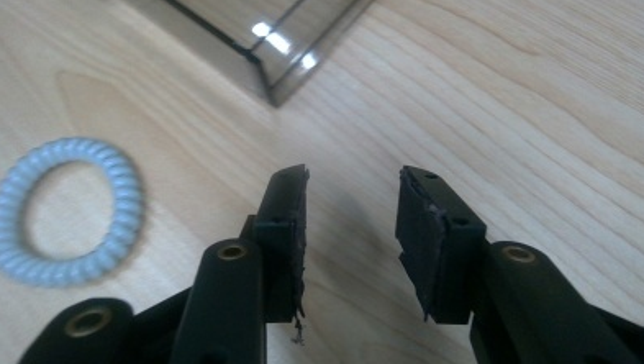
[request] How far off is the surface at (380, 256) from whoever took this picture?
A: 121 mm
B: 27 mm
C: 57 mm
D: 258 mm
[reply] A
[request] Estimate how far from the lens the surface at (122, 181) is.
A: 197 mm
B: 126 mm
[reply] B
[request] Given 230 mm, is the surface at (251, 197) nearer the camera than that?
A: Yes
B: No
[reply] A
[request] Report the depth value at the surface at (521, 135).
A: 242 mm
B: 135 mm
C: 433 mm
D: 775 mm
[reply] B
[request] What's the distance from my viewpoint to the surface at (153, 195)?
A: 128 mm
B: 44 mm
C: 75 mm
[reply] A
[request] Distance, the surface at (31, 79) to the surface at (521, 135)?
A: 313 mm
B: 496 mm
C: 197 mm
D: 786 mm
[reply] C
